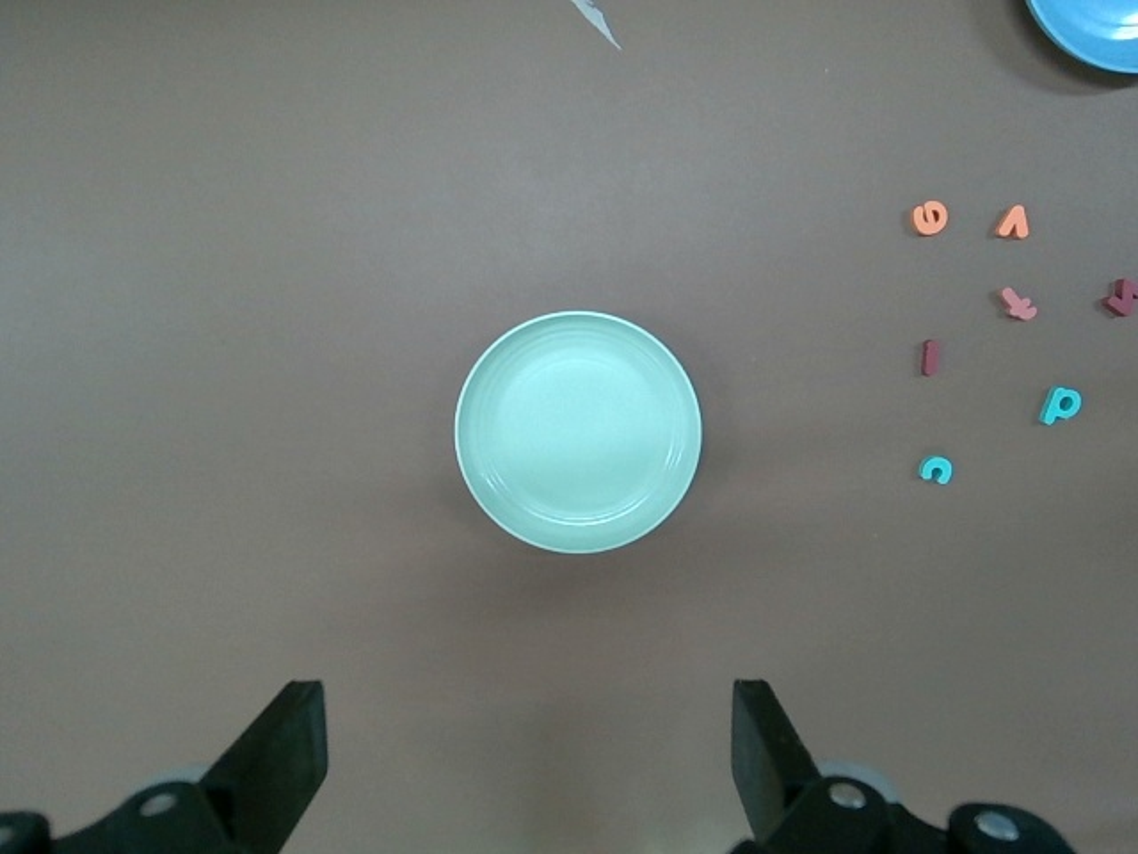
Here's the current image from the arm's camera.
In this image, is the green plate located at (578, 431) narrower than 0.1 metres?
no
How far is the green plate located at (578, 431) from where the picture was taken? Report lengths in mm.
570 millimetres
